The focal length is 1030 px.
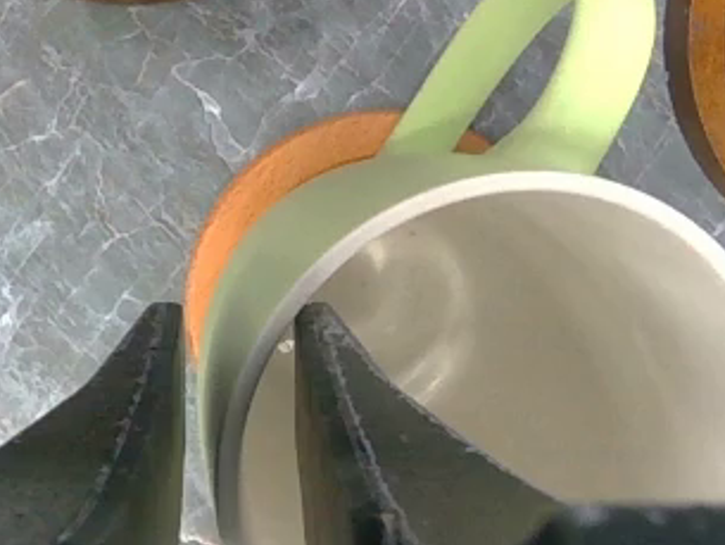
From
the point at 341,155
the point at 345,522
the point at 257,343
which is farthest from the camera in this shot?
the point at 341,155

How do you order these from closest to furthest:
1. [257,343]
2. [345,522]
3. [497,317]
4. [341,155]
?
[345,522] → [257,343] → [497,317] → [341,155]

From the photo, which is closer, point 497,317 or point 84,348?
point 497,317

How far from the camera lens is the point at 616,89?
0.15m

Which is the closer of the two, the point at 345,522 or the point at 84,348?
the point at 345,522

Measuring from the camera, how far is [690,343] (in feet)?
0.53

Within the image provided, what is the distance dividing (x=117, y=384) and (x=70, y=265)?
0.424 feet

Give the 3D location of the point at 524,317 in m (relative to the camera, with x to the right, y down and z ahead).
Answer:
(0.030, 0.008, 0.203)

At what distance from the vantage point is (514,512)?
0.256 feet

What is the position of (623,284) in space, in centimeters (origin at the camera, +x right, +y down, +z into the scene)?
(4.0, 0.2, 16.6)

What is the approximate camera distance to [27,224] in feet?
0.74

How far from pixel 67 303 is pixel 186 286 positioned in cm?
2.8

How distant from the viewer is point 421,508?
79 mm

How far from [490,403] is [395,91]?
0.07 meters

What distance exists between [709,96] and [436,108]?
7.9 centimetres

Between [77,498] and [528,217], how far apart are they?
111 millimetres

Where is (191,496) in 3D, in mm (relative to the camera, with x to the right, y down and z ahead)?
(-41, 53, 246)

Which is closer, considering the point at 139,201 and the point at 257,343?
the point at 257,343

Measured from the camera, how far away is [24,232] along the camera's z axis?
227 millimetres

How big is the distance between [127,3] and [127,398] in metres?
0.14

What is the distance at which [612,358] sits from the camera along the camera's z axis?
0.18 metres

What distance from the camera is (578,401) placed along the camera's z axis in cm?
19.1

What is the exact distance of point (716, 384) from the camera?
15.8 cm
